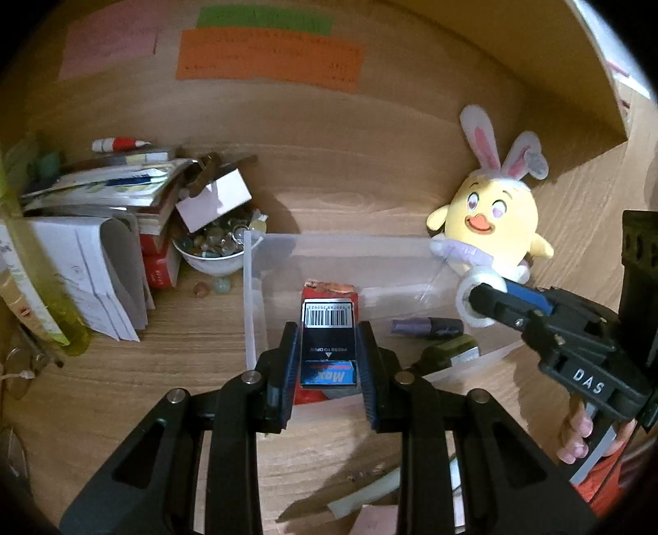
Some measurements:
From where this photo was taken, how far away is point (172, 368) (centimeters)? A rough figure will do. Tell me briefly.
Somewhere near 18 centimeters.
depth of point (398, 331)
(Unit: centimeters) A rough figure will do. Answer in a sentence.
It's roughly 25 centimeters from the lens.
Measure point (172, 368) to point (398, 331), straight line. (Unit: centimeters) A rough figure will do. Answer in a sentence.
I'd say 23 centimeters.
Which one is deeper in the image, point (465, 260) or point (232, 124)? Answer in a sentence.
It would be point (465, 260).
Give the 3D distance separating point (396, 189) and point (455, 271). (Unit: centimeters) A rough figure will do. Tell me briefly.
Close to 15 centimeters.
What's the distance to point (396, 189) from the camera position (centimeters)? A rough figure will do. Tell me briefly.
Around 36 centimeters.
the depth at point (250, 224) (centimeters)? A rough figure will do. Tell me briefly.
Estimated at 26 centimeters.
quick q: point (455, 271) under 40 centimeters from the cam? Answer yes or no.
yes
